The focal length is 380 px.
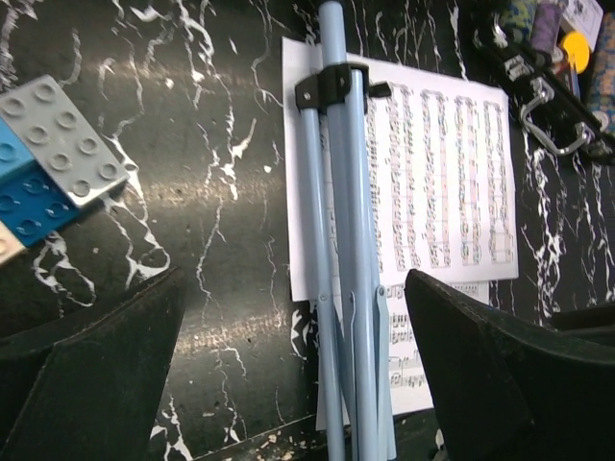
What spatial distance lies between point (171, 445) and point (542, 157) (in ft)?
1.659

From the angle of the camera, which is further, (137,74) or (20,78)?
(137,74)

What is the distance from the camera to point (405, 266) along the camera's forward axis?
348 millimetres

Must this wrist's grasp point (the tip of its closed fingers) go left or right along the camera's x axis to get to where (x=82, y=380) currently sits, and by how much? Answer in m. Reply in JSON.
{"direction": "left", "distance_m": 0.044}

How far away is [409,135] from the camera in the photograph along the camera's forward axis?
1.176ft

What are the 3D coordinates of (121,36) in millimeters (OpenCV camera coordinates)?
(-118, -130, 246)

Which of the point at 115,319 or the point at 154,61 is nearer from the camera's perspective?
the point at 115,319

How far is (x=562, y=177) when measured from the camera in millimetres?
487

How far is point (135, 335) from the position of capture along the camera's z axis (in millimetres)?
103

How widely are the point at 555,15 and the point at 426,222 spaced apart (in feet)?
0.944

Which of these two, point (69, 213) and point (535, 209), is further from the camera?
point (535, 209)

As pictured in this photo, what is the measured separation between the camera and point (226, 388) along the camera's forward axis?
0.265 meters

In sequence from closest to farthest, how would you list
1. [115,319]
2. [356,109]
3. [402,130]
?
[115,319] → [356,109] → [402,130]

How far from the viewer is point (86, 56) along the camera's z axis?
235mm

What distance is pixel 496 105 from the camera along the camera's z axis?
416 mm

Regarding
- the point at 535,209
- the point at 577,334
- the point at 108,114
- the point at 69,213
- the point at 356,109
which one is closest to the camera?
the point at 69,213

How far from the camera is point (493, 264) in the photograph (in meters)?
0.401

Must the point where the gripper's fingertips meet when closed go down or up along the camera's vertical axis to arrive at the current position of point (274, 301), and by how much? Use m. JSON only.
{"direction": "down", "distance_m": 0.033}

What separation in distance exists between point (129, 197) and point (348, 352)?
0.184 metres

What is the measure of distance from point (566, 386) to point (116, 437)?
9.9cm

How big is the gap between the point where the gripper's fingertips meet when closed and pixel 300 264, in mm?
149

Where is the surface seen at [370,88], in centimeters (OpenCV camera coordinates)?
(5.2, -10.8, 28.0)

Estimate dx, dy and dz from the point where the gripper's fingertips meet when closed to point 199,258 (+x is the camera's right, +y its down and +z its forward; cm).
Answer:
(-6.8, -0.1, 11.2)

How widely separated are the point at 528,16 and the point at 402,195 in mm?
241

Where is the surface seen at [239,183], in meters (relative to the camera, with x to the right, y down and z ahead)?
(-0.045, -0.037, 0.278)

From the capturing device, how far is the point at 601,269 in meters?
0.520

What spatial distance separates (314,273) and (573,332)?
0.693 feet
